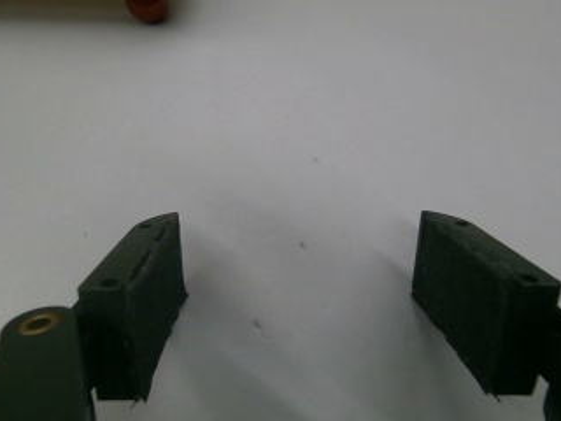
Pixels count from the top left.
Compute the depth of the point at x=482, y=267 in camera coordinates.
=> About 8 centimetres
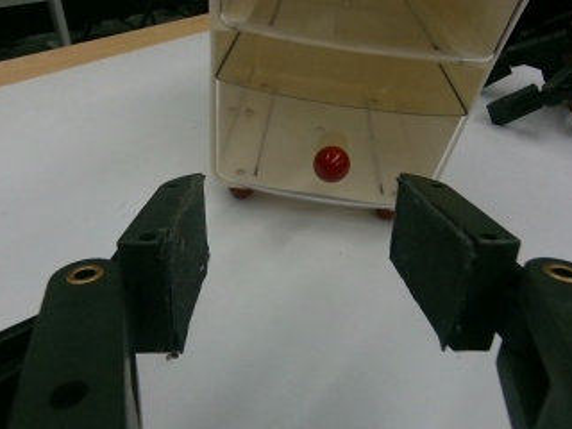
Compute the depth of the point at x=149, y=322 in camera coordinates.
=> About 8 centimetres
